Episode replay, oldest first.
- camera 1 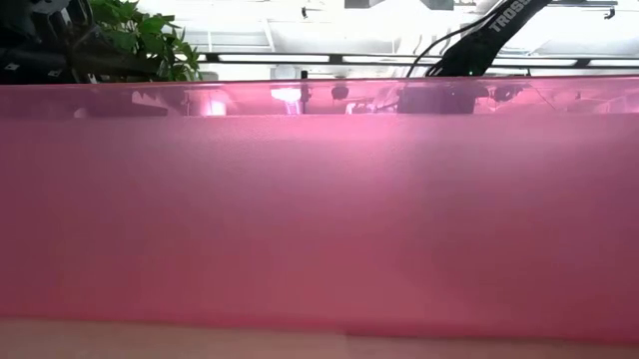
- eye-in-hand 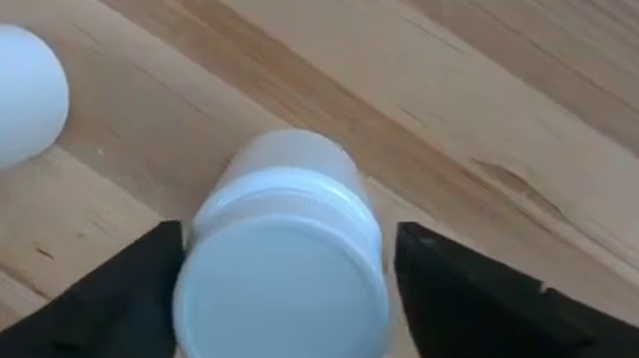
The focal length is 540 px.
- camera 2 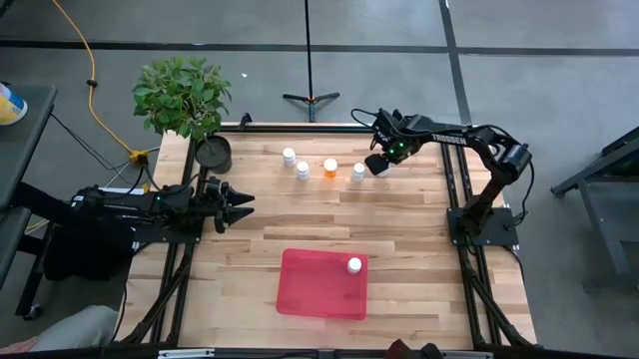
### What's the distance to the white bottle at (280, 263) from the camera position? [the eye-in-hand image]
83 mm.

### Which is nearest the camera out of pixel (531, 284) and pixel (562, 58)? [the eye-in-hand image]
Pixel (531, 284).

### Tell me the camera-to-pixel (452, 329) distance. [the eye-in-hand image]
88 mm.

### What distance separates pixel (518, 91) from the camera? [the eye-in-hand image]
147 mm.

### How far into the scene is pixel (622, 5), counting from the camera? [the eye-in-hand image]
143 mm.

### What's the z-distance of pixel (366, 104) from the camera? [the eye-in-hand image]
148 mm.

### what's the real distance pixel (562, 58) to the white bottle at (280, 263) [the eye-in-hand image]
103 mm.

